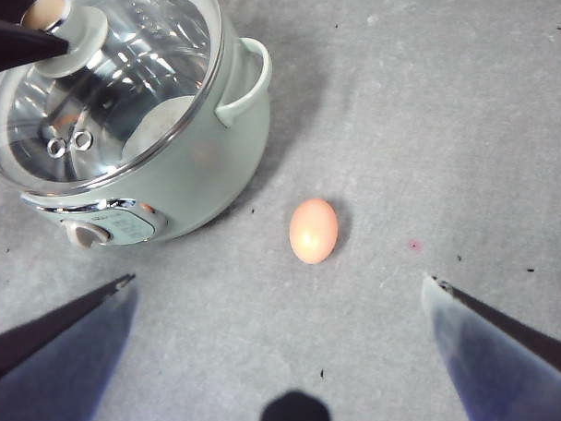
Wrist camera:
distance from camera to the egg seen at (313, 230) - 35.3 cm
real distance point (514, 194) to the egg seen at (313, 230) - 17.2 cm
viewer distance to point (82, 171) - 43.0 cm
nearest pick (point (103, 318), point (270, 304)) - Point (103, 318)
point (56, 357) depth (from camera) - 8.9 cm
